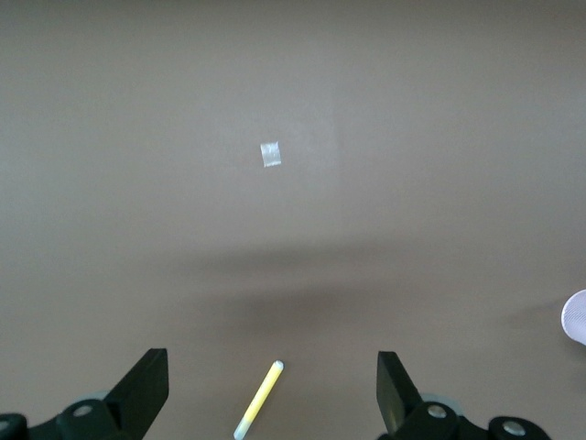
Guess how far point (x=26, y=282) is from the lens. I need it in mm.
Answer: Approx. 496 mm.
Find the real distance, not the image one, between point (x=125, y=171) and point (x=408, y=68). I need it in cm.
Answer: Approx. 40.8 cm.
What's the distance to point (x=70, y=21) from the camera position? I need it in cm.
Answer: Approx. 46.0 cm.
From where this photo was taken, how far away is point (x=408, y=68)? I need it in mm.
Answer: Approx. 475 mm.
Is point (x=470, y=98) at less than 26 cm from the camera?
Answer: Nope.
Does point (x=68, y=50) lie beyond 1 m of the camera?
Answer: Nope.
